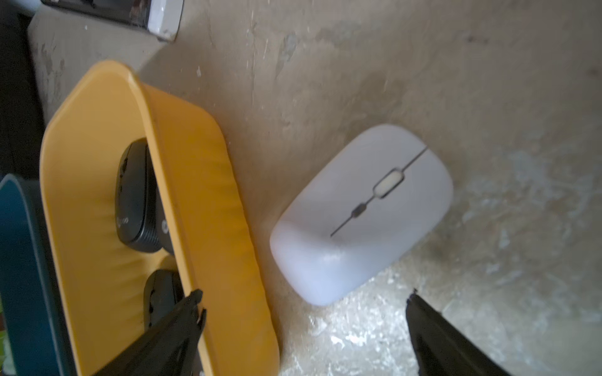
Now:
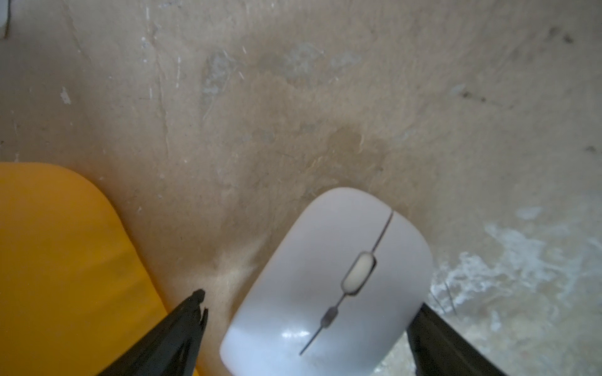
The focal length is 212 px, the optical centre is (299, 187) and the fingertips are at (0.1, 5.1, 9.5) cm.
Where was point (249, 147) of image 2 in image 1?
[304, 94]
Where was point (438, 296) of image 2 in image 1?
[448, 212]
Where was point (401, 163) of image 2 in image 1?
[416, 97]
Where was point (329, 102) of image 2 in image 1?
[362, 57]
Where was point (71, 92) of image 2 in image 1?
[202, 69]
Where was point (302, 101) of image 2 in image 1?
[344, 58]
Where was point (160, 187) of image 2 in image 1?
[244, 127]
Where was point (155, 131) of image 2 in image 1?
[246, 88]
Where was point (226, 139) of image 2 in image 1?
[290, 90]
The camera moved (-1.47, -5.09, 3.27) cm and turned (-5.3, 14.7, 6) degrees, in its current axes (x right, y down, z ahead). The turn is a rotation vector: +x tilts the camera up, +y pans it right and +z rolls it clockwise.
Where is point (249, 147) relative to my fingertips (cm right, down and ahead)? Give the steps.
Same point in image 1: (304, 94)
Lens distortion: small, but non-square pixels can throw off triangulation
Depth by eye ≈ 9.7 cm
Right of the camera = (x - centre x) * depth / focal length = (249 - 299) * 9.7 / 212 = -2.3 cm
Down from the camera = (y - centre y) * depth / focal length = (147 - 187) * 9.7 / 212 = -1.8 cm
From the fingertips = (right, down, depth) - fingertips = (-2.3, -1.8, 9.7) - (0.1, 5.1, 9.5) = (-2.4, -6.9, 0.2) cm
Would the fingertips close on that exact spot? no
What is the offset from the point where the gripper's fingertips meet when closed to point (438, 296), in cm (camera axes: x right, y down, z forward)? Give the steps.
Same point in image 1: (448, 212)
Lens distortion: small
With the camera's turn undone = (448, 212) rotated by (5.3, -14.7, -6) degrees = (378, 179)
Shift in y = 179 - 296 = -117 px
Pixels from centre = 179 - 187 = -8 px
Depth = (focal length * move down - pixels from centre * move ahead) / shift = (212 * (-5.09) - (-8) * 3.27) / (-117) = (-1079.08 - (-26.16)) / (-117) = -1052.92 / (-117) = 9.0 cm
Right of the camera ≈ 5.9 cm
Down from the camera ≈ 4.3 cm
From the fingertips = (right, down, depth) - fingertips = (5.9, 4.3, 9.0) - (0.1, 5.1, 9.5) = (5.8, -0.8, -0.5) cm
Would the fingertips close on that exact spot? no
